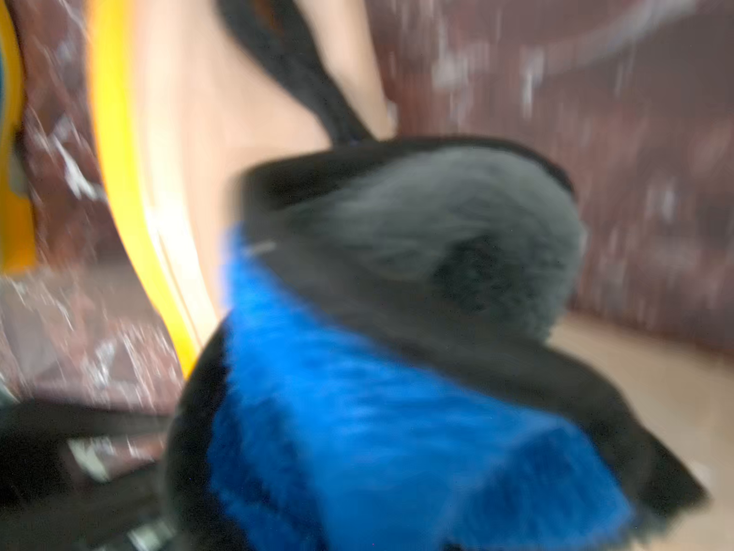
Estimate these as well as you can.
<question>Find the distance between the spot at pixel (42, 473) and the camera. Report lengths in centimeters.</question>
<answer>10.5 cm</answer>
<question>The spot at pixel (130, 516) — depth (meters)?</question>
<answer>0.090 m</answer>
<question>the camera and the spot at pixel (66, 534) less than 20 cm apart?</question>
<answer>Yes</answer>
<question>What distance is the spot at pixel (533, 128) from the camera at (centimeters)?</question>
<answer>11.5 cm</answer>
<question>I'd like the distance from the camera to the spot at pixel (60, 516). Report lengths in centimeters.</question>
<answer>8.2 cm</answer>
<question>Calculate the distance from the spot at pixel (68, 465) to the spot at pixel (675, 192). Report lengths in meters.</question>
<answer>0.231 m</answer>
